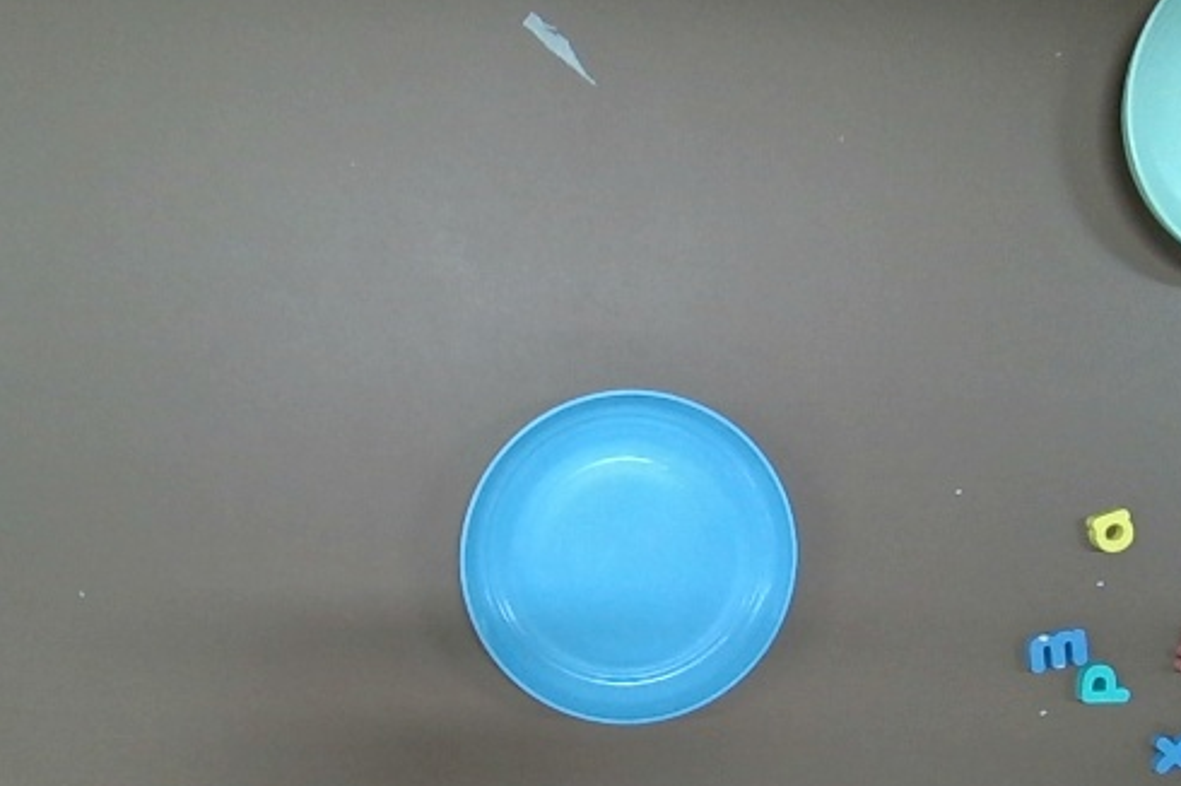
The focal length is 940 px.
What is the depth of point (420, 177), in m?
0.54
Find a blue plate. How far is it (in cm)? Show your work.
Location: (630, 550)
Endpoints: (461, 556), (796, 556)
Size in pixels = 796 − 461 = 335 px
Real size ≈ 19.7 cm
Depth = focal length × real size / size in pixels = 940 × 19.7 / 335 = 55.3 cm
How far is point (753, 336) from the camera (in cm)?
55.7
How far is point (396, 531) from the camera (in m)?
0.56
